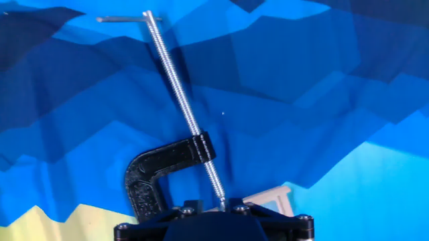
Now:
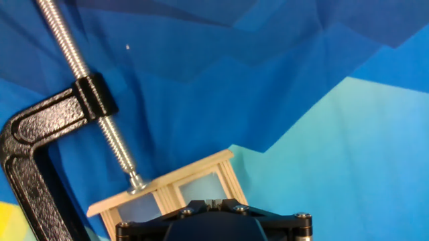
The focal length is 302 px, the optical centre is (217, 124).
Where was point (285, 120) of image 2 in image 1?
[323, 167]
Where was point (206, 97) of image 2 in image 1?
[272, 149]
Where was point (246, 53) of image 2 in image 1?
[301, 121]
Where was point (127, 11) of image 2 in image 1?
[223, 89]
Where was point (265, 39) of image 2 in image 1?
[314, 113]
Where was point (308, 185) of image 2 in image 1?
[335, 212]
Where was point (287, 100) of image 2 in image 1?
[326, 154]
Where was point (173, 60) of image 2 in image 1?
[251, 123]
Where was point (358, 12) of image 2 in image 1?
[377, 100]
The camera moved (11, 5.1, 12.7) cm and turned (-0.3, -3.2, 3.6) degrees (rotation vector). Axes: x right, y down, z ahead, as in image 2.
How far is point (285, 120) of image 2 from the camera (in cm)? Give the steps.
In image 1: (323, 167)
Lens distortion: small
Corrected for the turn = (323, 167) rotated by (0.3, 3.2, -3.6) degrees = (345, 159)
Disparity in x = 345 − 285 = 60 px
Pixels from centre = 345 − 217 = 128 px
Depth = (focal length × move right − pixels from centre × move ahead) ÷ disparity = (302 × 11 − 128 × 12.7) ÷ 60 = (3322 − 1625.6) ÷ 60 = 1696.4 ÷ 60 = 28.3 cm
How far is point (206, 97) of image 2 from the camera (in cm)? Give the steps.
In image 1: (272, 149)
Lens distortion: small
Corrected for the turn = (272, 149) rotated by (0.3, 3.2, -3.6) degrees = (291, 144)
Disparity in x = 291 − 206 = 85 px
Pixels from centre = 291 − 217 = 74 px
Depth = (focal length × move right − pixels from centre × move ahead) ÷ disparity = (302 × 11 − 74 × 12.7) ÷ 85 = (3322 − 939.8) ÷ 85 = 2382.2 ÷ 85 = 28.0 cm
